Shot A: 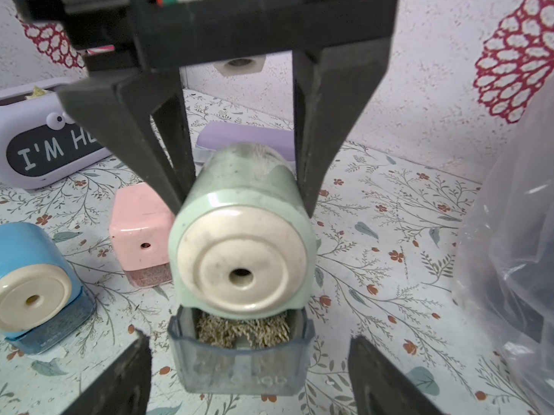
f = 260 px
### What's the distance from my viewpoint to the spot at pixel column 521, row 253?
211 mm

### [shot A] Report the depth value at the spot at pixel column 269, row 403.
194 mm

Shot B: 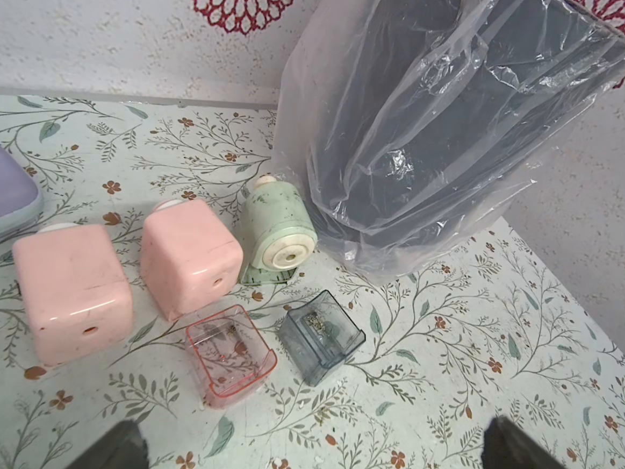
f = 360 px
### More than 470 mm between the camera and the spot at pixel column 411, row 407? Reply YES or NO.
NO

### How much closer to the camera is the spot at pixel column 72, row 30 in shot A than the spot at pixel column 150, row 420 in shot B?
185 mm

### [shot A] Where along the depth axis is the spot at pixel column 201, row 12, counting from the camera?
66 mm

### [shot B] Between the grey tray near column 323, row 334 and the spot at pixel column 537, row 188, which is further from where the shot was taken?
The spot at pixel column 537, row 188

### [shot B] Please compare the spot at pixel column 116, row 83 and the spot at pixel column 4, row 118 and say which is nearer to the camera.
The spot at pixel column 4, row 118

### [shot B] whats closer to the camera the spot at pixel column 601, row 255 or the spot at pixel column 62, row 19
The spot at pixel column 62, row 19

